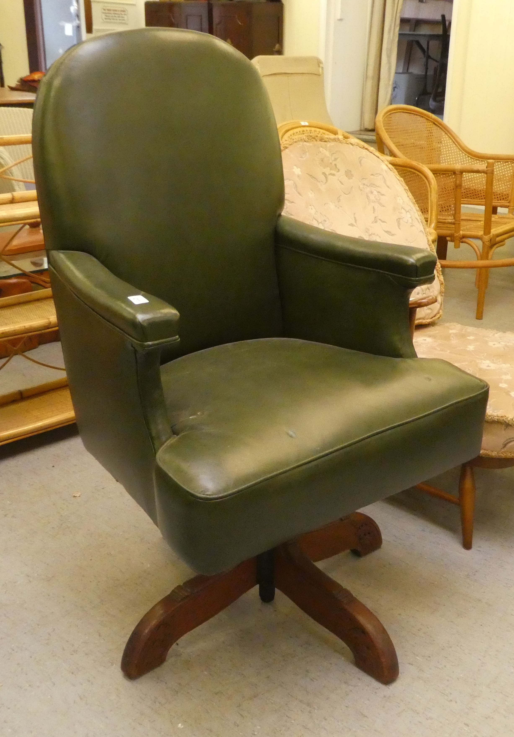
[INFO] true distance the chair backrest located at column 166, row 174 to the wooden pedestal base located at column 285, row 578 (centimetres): 73.6
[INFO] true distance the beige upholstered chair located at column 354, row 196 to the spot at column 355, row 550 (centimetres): 76.1
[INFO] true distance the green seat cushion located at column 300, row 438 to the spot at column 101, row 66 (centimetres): 71.3
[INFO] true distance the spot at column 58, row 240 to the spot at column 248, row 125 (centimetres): 42.3
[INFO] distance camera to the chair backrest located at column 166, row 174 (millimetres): 1850
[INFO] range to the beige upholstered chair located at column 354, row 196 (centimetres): 229.6
